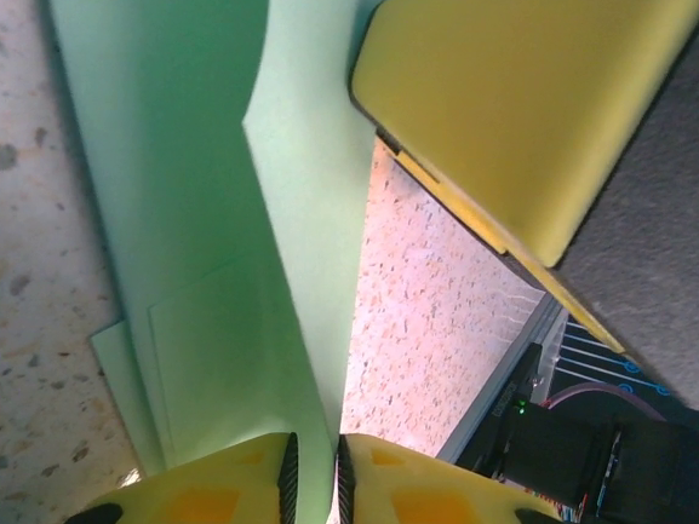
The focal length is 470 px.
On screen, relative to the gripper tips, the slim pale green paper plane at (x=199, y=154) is higher.
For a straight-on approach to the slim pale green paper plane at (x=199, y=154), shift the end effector 18 mm to the left and 58 mm up.
